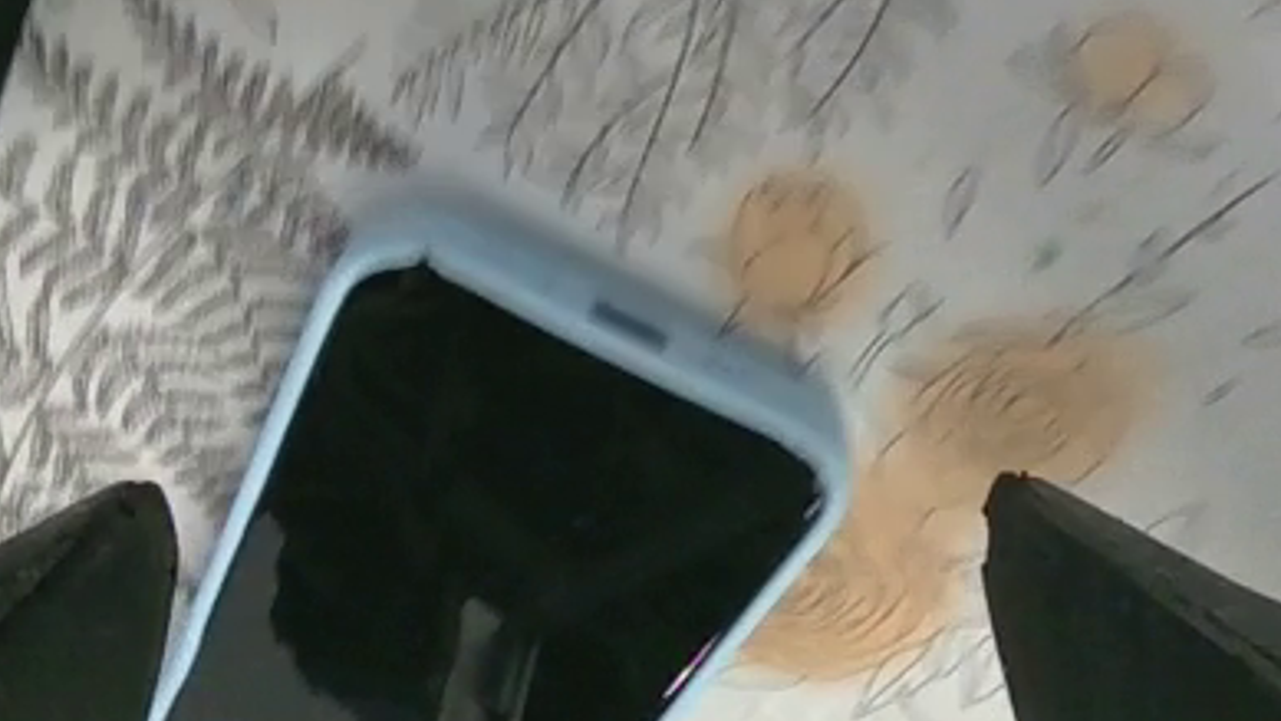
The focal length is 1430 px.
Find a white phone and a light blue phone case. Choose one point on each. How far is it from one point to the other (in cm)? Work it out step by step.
White phone: at (545, 488), depth ≈ 20.1 cm
Light blue phone case: at (505, 258), depth ≈ 18.8 cm
Gap in the image plane ≈ 3.2 cm
Depth gap = 20.1 - 18.8 = 1.3 cm
Straight-line distance = √(gap in the image plane² + depth gap²) = √(3.2² + 1.3²) = 3.5 cm
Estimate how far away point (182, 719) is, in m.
0.245
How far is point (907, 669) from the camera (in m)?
0.221
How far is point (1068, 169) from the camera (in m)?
0.170
